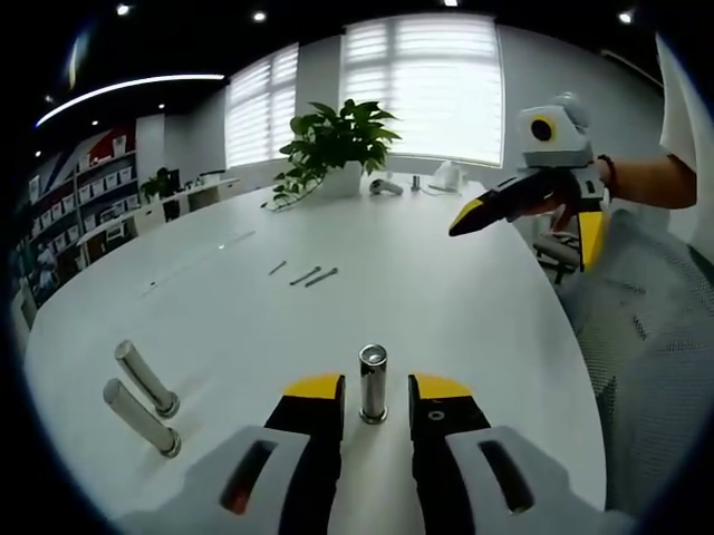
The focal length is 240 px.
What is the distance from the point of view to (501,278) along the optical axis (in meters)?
0.29

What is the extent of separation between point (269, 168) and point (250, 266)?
3.19 m

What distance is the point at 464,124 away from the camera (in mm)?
1825

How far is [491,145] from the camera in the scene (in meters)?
1.82

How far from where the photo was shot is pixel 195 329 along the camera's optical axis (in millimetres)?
193

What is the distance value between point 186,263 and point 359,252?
322 millimetres

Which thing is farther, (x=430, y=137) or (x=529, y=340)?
(x=430, y=137)

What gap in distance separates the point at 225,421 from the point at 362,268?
24.7cm

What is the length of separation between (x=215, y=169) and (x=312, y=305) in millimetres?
4575

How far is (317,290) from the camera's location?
0.27 m

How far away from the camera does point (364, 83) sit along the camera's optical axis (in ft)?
6.41

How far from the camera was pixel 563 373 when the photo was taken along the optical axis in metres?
0.14

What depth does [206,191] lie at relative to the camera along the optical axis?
98.78 inches

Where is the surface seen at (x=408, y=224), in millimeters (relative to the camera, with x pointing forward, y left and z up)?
(498, -76, 102)

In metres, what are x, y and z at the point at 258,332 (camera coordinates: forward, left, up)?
(0.200, 0.110, -0.058)

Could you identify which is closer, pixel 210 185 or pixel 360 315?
pixel 360 315

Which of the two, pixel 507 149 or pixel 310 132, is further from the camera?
pixel 507 149

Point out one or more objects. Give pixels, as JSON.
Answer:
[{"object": "dark band", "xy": [608, 176]}]
